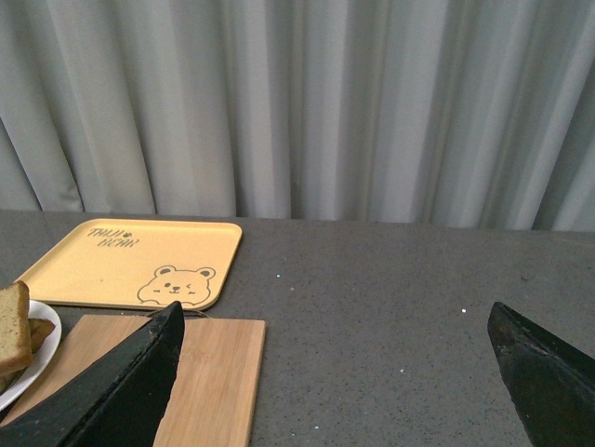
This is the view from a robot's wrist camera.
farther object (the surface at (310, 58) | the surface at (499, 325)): the surface at (310, 58)
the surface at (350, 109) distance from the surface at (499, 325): 58.8 cm
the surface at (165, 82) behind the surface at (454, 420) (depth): 23.9 cm
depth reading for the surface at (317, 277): 57.1 cm
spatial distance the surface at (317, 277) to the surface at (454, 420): 26.6 cm
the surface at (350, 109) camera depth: 63.6 cm
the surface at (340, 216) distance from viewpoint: 74.0 cm
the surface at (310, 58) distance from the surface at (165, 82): 24.2 cm
